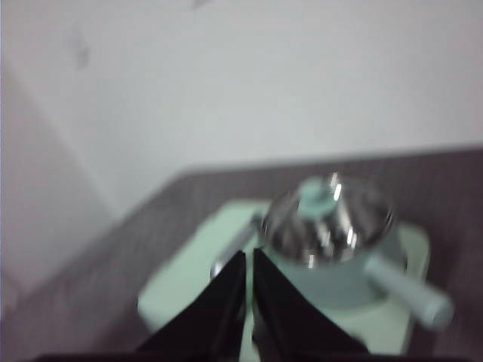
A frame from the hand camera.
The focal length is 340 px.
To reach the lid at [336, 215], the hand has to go right.
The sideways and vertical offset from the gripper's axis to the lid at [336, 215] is 11 centimetres right and 12 centimetres down.
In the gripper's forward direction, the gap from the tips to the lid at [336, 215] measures 26 centimetres.
